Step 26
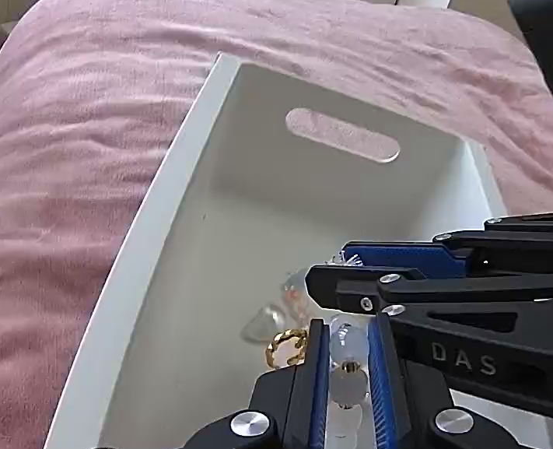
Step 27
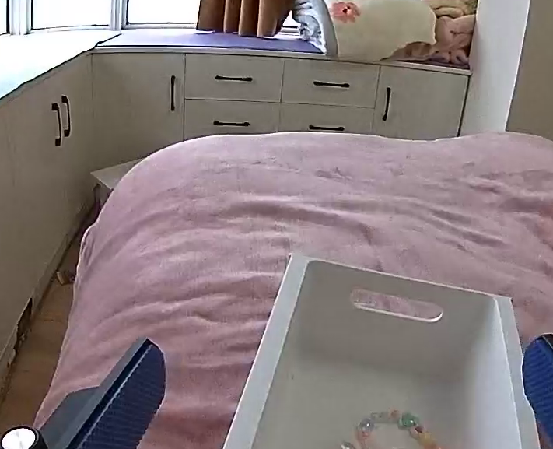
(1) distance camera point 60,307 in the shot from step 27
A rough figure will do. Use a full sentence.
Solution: Point 60,307 in the shot from step 27 sits 1250 millimetres from the camera.
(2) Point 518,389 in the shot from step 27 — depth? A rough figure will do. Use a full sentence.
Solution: The camera sees point 518,389 in the shot from step 27 at a depth of 274 millimetres.
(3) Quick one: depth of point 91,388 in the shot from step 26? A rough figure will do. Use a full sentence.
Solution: The camera sees point 91,388 in the shot from step 26 at a depth of 124 millimetres.
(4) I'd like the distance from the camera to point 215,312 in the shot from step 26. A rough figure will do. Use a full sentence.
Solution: The distance between the lens and point 215,312 in the shot from step 26 is 274 millimetres.
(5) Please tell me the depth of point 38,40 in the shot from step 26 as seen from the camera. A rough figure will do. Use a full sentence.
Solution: The distance from the camera to point 38,40 in the shot from step 26 is 470 millimetres.
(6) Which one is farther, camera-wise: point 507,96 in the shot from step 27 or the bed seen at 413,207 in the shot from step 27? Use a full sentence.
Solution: Between the bed seen at 413,207 in the shot from step 27 and point 507,96 in the shot from step 27, the one that lies farther from the camera is point 507,96 in the shot from step 27.
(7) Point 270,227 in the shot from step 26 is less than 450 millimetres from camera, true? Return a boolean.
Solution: true
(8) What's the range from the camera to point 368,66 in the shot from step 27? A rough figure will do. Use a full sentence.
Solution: Along the camera's viewing axis, point 368,66 in the shot from step 27 is 1663 millimetres out.
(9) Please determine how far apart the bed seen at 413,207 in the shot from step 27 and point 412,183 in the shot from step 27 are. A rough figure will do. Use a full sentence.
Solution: The 3D distance between the bed seen at 413,207 in the shot from step 27 and point 412,183 in the shot from step 27 comes to 69 millimetres.
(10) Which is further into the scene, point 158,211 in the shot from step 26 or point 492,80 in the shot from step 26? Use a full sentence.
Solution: As for point 158,211 in the shot from step 26 and point 492,80 in the shot from step 26, the farther away is point 492,80 in the shot from step 26.
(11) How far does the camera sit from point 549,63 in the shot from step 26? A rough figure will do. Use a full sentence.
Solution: Seen from the camera, point 549,63 in the shot from step 26 lies at a depth of 84 millimetres.
